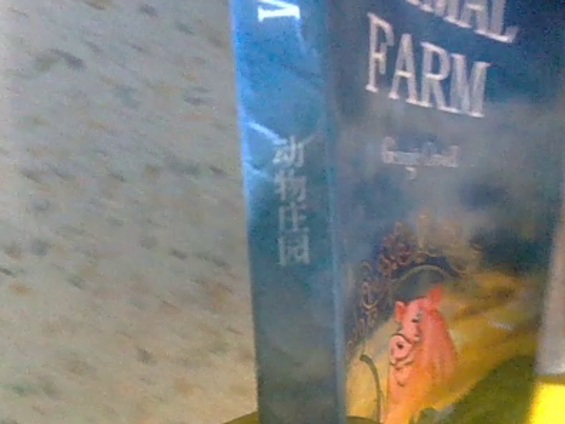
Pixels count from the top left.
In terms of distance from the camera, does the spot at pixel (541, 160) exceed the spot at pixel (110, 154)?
yep
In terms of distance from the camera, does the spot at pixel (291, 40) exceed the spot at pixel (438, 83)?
nope
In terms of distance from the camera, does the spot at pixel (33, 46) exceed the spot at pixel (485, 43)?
nope
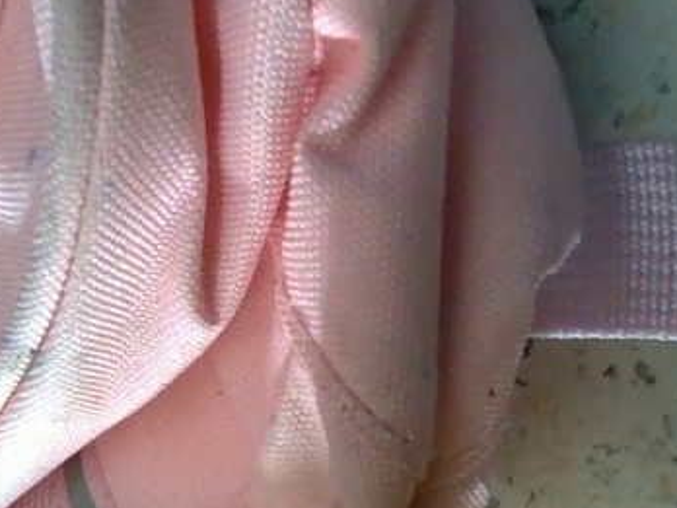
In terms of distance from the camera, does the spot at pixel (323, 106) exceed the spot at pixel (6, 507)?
nope
